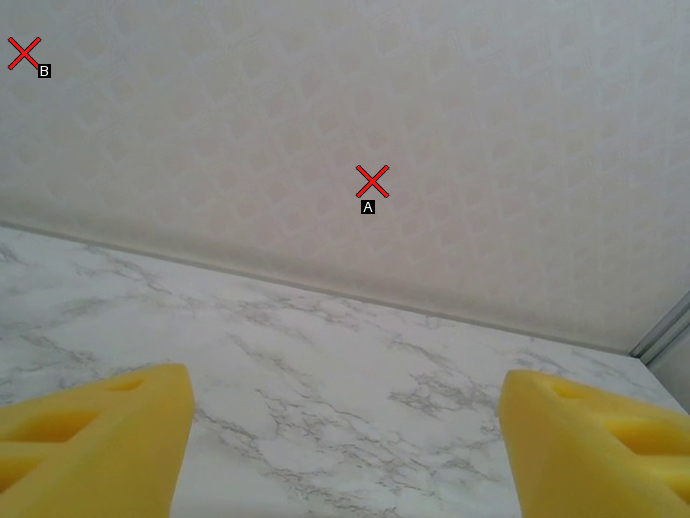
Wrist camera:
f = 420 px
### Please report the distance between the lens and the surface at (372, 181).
About 549 millimetres.

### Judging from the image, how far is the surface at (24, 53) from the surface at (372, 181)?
About 398 millimetres.

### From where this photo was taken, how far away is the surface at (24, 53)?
About 425 millimetres.

